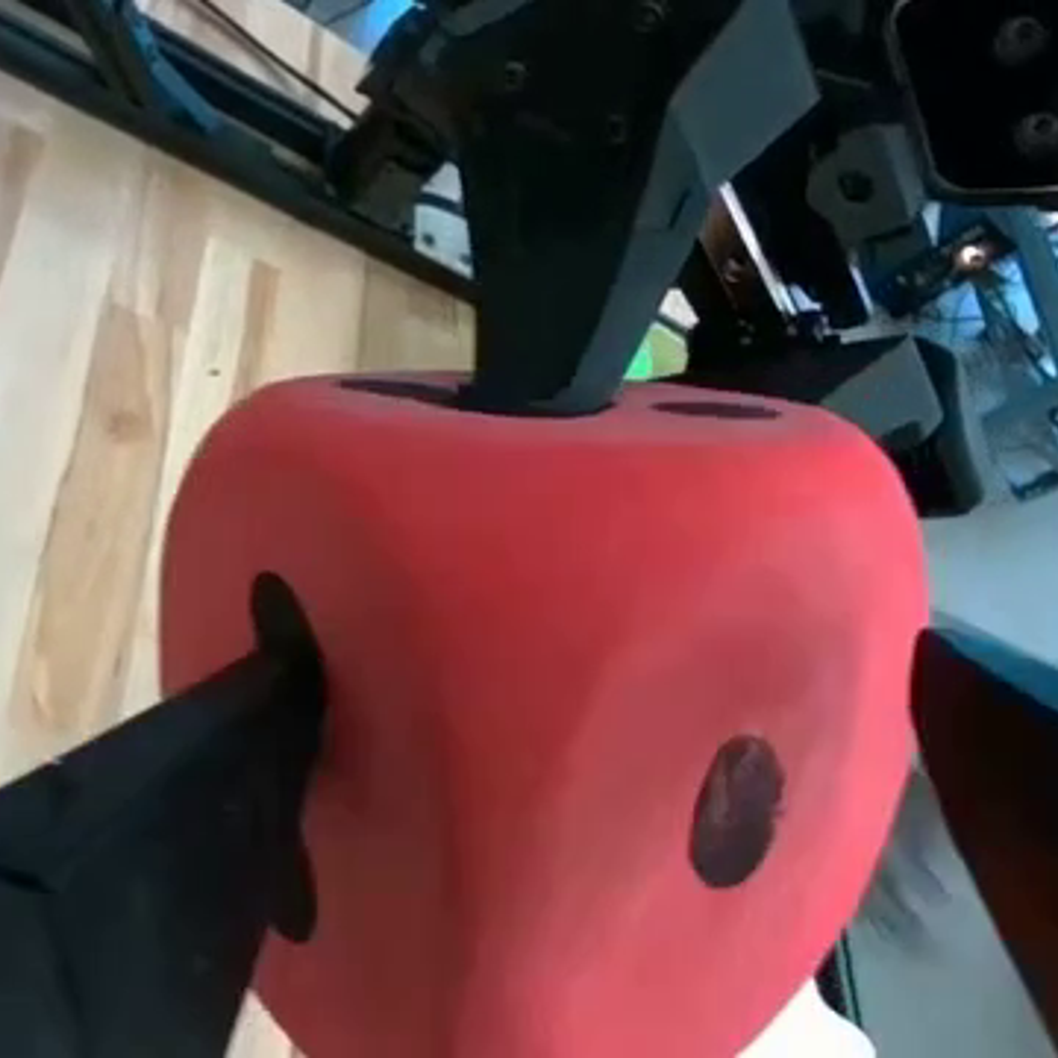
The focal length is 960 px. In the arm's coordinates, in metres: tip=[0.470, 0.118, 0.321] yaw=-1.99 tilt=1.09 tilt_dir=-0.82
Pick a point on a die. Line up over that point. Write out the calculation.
Die: at (553, 677)
Where the gripper would land: (640, 686)
Offset right in the picture: about -0.022 m
Offset up in the picture: about -0.010 m
Picture right, in the arm's axes = (cos(yaw), sin(yaw)) = (cos(-1.99), sin(-1.99)) = (-0.407, -0.913)
Picture up, in the arm's axes = (-sin(yaw), cos(yaw)) = (0.913, -0.407)
Move = offset right * picture right + offset up * picture up = -0.022 * (-0.407, -0.913) + (-0.010) * (0.913, -0.407) = (0.000, 0.024) m
Goal = tip + move = (0.470, 0.118) + (0.000, 0.024) = (0.470, 0.142) m
Distance to move = sqrt(0.000^2 + 0.024^2) = 0.024 m
Already lined up (within 0.02 m)? 0.024 >= 0.02, so no
